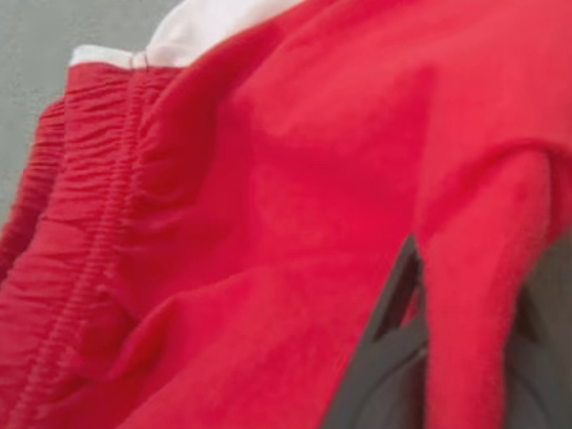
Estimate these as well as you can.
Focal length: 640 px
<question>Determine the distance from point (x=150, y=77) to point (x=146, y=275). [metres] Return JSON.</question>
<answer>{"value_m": 0.064}</answer>
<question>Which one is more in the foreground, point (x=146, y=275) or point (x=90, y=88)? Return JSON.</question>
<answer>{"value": "point (x=146, y=275)"}</answer>
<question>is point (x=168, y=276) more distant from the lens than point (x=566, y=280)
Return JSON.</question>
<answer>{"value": true}</answer>
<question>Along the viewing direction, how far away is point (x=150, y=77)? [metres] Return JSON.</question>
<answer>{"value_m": 0.209}</answer>
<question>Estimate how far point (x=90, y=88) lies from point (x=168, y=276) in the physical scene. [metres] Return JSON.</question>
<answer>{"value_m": 0.072}</answer>
